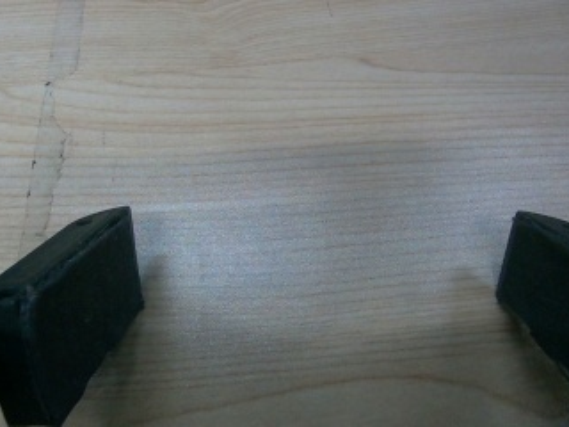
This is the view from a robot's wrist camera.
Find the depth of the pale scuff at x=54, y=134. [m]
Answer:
Approximately 0.118 metres.
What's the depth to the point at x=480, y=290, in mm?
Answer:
Approximately 98 millimetres.
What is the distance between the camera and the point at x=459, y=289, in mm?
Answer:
Approximately 101 millimetres.
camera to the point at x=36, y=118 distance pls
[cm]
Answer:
Approximately 12.0 centimetres.
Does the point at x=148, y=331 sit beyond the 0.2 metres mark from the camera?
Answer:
No.
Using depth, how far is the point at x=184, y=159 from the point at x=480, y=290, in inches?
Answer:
Approximately 3.5 inches.
